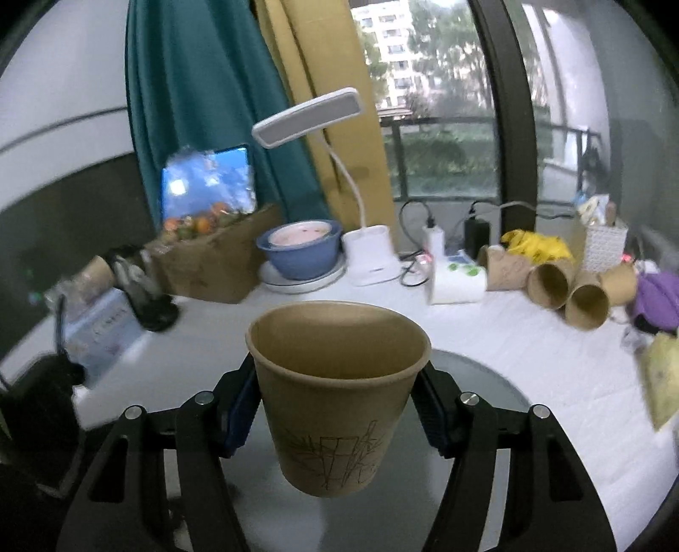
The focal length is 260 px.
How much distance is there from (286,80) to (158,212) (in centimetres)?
42.0

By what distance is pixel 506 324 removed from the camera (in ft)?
0.98

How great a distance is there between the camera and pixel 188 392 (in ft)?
0.93

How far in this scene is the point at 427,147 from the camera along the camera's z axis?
50.1 centimetres

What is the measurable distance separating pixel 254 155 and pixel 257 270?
0.882ft

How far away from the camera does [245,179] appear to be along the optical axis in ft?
1.69

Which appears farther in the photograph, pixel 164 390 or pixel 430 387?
pixel 164 390

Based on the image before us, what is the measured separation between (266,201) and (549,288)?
608mm

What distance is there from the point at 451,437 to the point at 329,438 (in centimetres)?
3.8

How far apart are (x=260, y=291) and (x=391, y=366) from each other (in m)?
0.42

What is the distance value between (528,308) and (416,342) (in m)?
0.33

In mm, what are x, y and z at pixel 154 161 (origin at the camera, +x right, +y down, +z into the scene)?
(-446, -284, 482)

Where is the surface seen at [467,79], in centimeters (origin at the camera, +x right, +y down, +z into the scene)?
(27.9, -42.1, 38.3)

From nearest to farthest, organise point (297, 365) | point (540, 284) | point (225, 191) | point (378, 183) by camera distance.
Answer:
point (297, 365), point (540, 284), point (378, 183), point (225, 191)

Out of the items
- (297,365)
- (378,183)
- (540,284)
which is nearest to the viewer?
(297,365)

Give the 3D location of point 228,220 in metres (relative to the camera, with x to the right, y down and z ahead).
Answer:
(-0.215, -0.115, 0.485)

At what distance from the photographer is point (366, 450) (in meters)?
0.08

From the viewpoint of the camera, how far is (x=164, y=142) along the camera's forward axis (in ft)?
1.62

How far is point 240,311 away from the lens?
447mm

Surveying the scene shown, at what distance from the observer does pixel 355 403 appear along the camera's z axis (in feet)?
0.22

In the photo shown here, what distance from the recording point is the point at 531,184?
394 millimetres

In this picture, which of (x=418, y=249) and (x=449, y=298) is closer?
(x=449, y=298)

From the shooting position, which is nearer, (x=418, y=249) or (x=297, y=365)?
(x=297, y=365)
